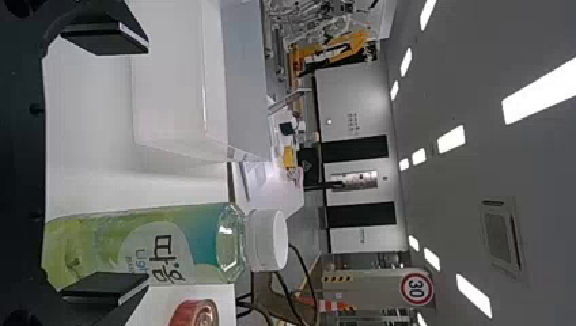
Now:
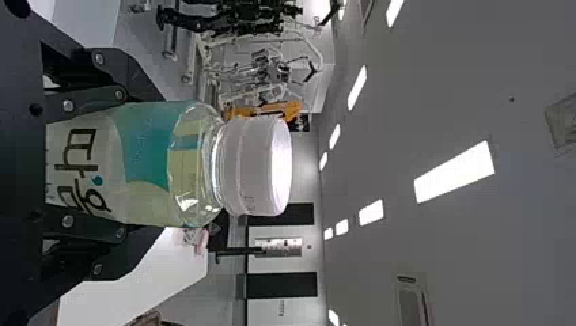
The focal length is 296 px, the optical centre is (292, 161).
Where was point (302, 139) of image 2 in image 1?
[369, 70]
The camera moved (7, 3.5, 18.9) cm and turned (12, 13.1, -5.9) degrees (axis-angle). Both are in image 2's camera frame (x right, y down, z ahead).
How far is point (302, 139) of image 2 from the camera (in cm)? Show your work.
Same point in image 1: (369, 70)
Lens distortion: small
With the camera's turn undone = (369, 70) rotated by (-12, -13.1, 5.9) degrees = (303, 141)
Shift in y = 141 - 139 = 2 px, too small to triangulate
Estimated depth: about 776.4 cm
